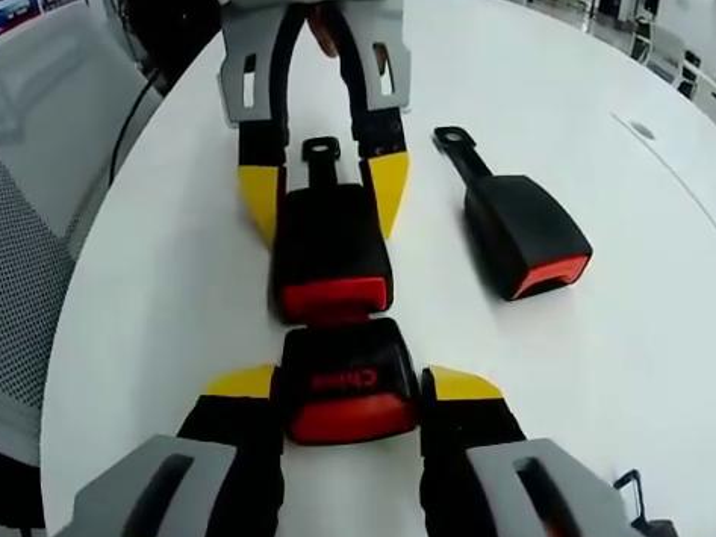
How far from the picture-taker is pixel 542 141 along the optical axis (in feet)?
0.791

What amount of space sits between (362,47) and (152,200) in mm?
191

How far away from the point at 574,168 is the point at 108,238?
379 mm

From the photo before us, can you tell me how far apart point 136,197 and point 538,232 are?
0.282 m

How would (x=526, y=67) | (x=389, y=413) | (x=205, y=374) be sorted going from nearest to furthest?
(x=389, y=413) < (x=205, y=374) < (x=526, y=67)

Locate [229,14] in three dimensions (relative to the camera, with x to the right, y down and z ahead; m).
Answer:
(-0.061, -0.120, 0.108)

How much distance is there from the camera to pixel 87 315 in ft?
0.489

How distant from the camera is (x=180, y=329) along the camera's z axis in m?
0.148

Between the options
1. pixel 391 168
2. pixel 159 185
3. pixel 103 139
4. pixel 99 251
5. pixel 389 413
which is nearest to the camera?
pixel 389 413

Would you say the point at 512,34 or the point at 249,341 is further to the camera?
the point at 512,34

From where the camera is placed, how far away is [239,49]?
0.392ft

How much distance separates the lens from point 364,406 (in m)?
0.102

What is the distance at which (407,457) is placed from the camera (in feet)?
0.373

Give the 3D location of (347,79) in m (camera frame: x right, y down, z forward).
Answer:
(-0.004, -0.098, 0.146)

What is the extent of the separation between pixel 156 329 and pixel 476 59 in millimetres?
491

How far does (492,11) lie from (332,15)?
0.938 meters

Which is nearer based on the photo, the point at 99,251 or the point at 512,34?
the point at 99,251

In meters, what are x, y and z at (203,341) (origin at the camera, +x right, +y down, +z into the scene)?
(-0.076, 0.038, 0.144)

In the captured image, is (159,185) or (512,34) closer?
(159,185)

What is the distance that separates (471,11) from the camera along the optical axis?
644 millimetres

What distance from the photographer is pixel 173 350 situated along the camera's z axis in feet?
0.461

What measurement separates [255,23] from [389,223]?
12.5 centimetres

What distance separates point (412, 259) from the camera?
0.171m
